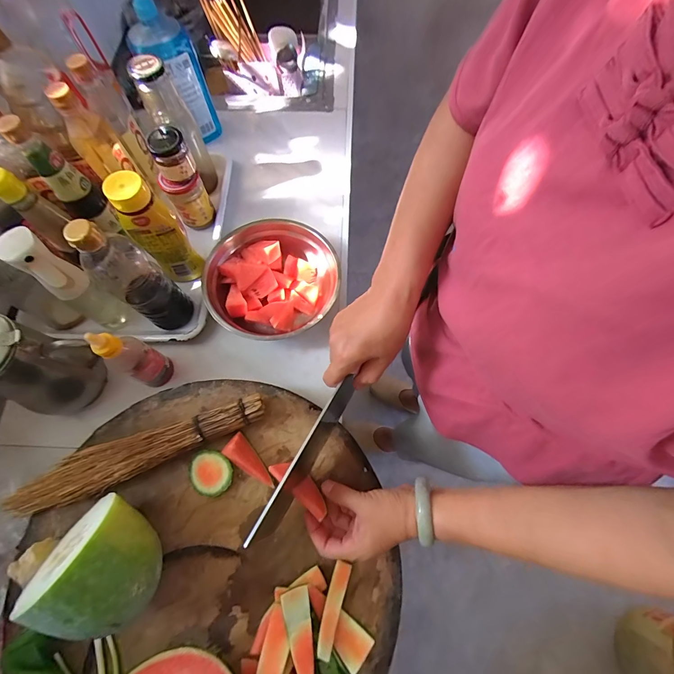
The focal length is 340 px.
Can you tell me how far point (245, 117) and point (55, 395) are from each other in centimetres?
68.8

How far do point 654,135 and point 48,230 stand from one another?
0.646m

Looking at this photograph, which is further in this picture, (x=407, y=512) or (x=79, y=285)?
(x=79, y=285)

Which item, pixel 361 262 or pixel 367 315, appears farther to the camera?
pixel 361 262

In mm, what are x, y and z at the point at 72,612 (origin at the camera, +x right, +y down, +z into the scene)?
(-246, 256, 318)

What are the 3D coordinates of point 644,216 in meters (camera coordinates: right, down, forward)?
(0.146, -0.057, 0.162)

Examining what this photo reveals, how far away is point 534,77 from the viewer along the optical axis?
225 mm

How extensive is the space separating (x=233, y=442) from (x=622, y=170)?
442 millimetres

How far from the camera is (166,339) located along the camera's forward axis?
588 millimetres

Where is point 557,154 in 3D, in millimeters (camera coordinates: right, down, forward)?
(131, -109, 204)

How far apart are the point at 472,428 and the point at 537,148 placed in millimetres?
284

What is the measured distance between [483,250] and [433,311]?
12.8 centimetres

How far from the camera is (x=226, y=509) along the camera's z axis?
449 mm

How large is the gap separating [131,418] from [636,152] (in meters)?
0.573

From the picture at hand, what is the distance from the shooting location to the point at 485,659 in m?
1.034

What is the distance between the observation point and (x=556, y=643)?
3.574ft

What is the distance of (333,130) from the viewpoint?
2.528ft

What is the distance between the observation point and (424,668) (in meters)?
1.011

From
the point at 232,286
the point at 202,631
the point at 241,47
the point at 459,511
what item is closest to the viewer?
the point at 459,511

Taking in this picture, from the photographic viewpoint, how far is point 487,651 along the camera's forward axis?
104.4 centimetres

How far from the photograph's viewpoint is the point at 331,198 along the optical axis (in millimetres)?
721

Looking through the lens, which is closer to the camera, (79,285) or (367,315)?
(367,315)

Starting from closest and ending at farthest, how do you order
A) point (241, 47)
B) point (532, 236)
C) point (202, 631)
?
point (532, 236), point (202, 631), point (241, 47)
